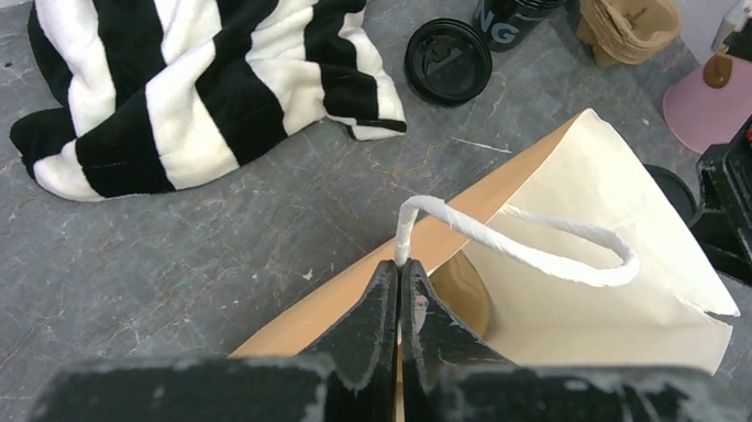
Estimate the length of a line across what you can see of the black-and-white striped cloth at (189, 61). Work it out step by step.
Actual span: about 29.0 cm
Opposite edges: (43, 73), (373, 46)
Apparent span = sqrt((373 - 43)^2 + (73 - 46)^2) = 331 px
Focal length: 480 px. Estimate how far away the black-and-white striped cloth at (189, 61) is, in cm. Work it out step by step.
Depth = focal length * actual span / apparent span = 480 * 29.0 / 331 = 42.1 cm
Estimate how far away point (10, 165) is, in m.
0.39
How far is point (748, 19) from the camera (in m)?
0.26
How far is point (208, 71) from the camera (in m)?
0.40
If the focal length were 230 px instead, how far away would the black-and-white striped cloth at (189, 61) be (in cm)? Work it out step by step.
Depth = focal length * actual span / apparent span = 230 * 29.0 / 331 = 20.2 cm
